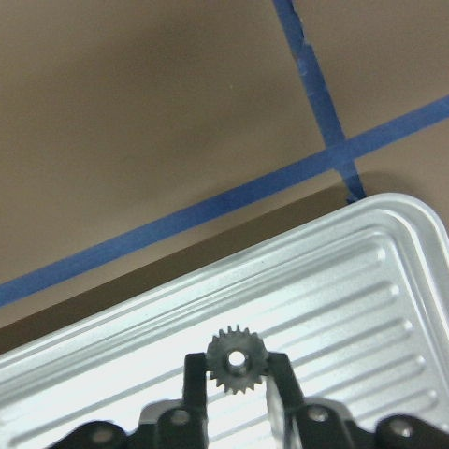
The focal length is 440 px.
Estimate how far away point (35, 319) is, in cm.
21.6
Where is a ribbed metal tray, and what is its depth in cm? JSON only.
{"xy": [356, 292], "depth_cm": 21.7}
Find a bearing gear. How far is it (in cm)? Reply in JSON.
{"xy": [236, 354], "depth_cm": 15.1}
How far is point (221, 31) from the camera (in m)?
0.203
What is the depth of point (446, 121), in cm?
21.0
